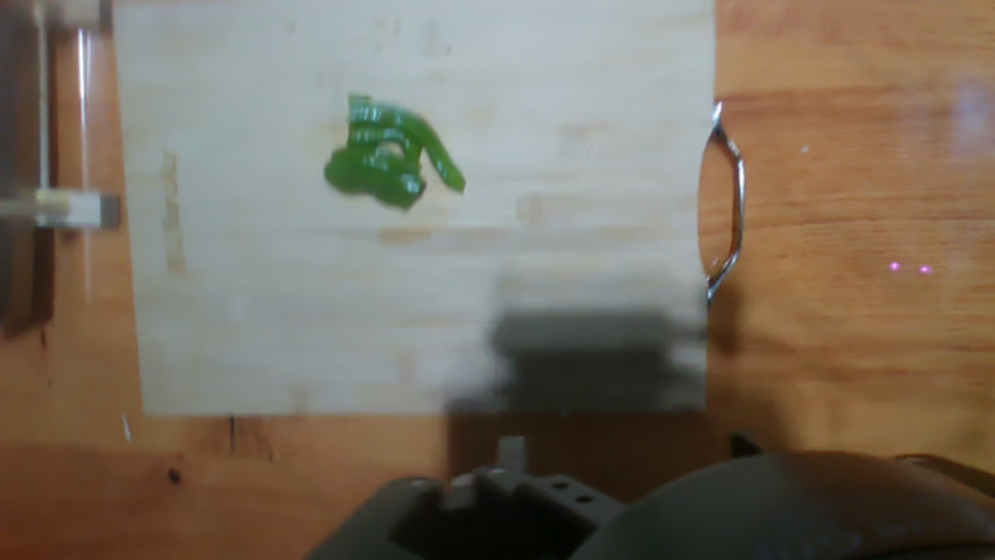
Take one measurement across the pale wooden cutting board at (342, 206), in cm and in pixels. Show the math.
True span ≈ 32.4 cm
Opposite edges: (128, 206), (697, 206)
Span in pixels = 697 - 128 = 569 px
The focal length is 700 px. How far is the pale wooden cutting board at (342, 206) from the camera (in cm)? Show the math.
Distance = focal length * true span / span in pixels = 700 * 32.4 / 569 = 39.9 cm
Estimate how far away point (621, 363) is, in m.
0.414
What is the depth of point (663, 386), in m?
0.415
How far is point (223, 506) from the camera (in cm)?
44.2
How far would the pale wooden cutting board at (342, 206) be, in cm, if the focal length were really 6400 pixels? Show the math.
Distance = focal length * true span / span in pixels = 6400 * 32.4 / 569 = 364.4 cm
